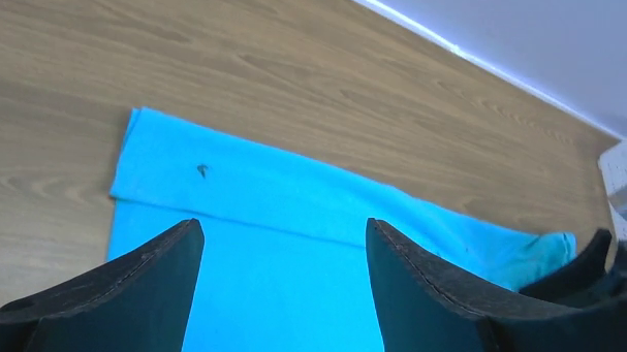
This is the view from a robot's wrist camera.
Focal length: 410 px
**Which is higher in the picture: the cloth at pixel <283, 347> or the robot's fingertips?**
The robot's fingertips.

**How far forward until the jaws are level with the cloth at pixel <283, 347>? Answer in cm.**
Approx. 2.7 cm.

